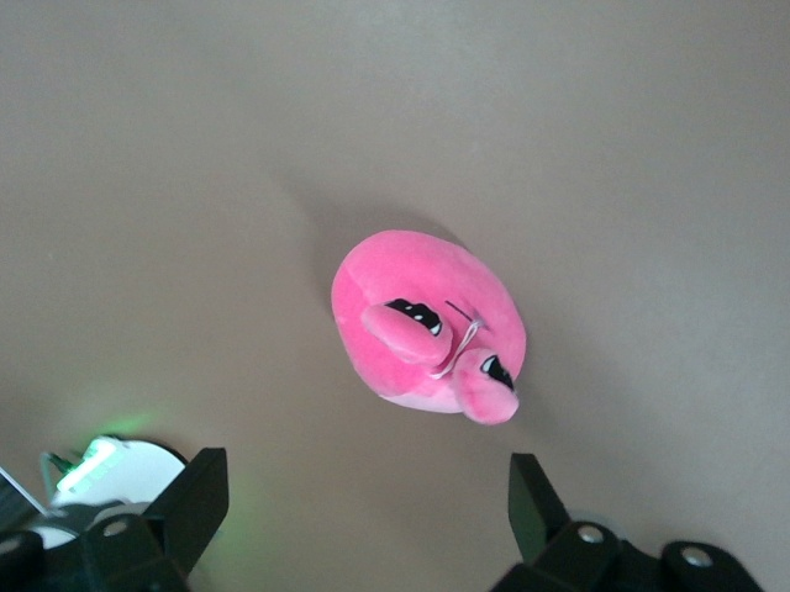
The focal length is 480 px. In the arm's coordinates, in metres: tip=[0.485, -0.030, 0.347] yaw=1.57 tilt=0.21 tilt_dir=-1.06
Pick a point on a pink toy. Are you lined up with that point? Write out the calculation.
Pink toy: at (428, 323)
Spot straight below the gripper: (424, 353)
Offset right in the image ≈ 0.001 m
Offset up in the image ≈ 0.015 m
Image right, in the arm's axes = (cos(yaw), sin(yaw)) = (cos(1.57), sin(1.57)) = (0.001, 1.000)
Image up, in the arm's axes = (-sin(yaw), cos(yaw)) = (-1.000, 0.001)
Move = offset right * image right + offset up * image up = 0.001 * (0.001, 1.000) + 0.015 * (-1.000, 0.001) = (-0.015, 0.001) m
Target = tip + move = (0.485, -0.030) + (-0.015, 0.001) = (0.470, -0.029) m
Distance to move = sqrt((-0.015)^2 + 0.001^2) = 0.015 m
Lined up (within 0.02 m)? 0.015 < 0.02, so yes
